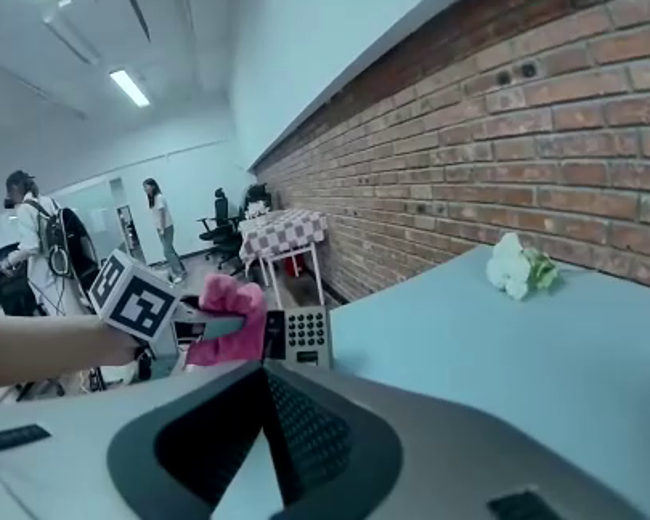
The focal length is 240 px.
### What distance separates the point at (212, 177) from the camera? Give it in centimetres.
Approx. 371.7 centimetres.

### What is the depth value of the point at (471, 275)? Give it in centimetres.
Approx. 56.6 centimetres.

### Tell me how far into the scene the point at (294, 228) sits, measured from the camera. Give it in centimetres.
Approx. 166.4 centimetres.

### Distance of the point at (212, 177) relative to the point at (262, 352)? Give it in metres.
Approx. 4.160 metres.

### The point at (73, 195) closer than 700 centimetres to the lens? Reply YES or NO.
YES.

